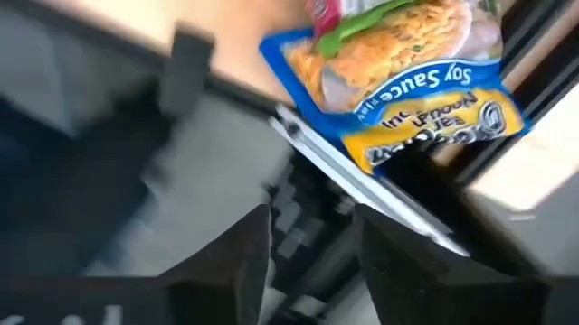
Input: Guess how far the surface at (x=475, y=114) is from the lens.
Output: 6.7 inches
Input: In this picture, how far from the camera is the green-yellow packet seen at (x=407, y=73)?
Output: 6.2 inches
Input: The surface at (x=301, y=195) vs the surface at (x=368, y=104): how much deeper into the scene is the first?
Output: 3.9 inches
